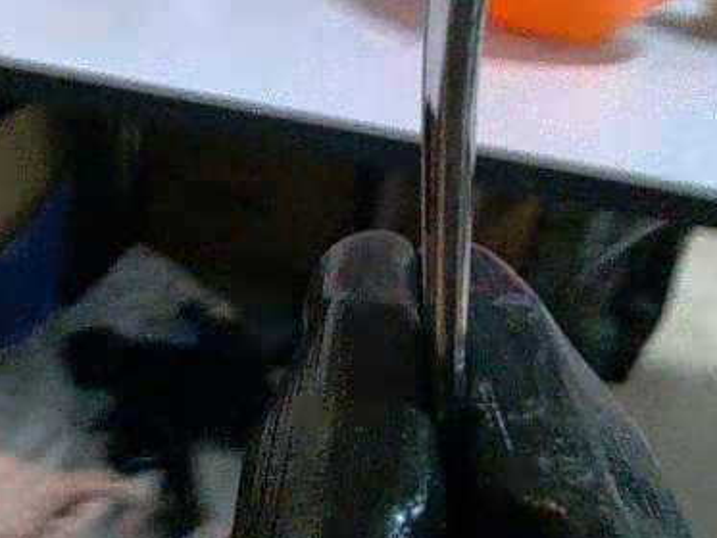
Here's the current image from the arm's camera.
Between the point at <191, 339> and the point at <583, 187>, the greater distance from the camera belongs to the point at <191, 339>.
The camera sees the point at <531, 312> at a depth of 74mm.
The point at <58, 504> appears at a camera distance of 654mm.
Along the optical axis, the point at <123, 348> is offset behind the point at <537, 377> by 780mm.
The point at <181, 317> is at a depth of 896mm.
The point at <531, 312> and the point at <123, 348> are 822mm apart.
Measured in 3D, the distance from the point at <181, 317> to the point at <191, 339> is 36mm.
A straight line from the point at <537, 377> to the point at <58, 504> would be 668mm long.
